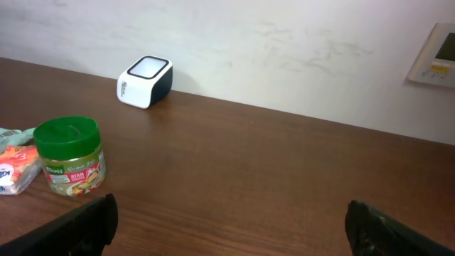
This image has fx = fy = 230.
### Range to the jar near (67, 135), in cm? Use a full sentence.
From the lens, the jar is about 27 centimetres away.

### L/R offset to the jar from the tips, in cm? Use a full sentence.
To be in line with the jar, the fingertips should slide 19 centimetres to the left.

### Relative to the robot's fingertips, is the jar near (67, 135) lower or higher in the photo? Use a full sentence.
The jar near (67, 135) is higher in the photo.

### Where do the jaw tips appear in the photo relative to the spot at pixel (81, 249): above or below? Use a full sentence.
The jaw tips appear above the spot at pixel (81, 249) in the photo.

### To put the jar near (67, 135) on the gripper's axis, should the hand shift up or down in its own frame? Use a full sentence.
In the end effector's frame, pointing straight at the jar near (67, 135) requires the gripper to move down.

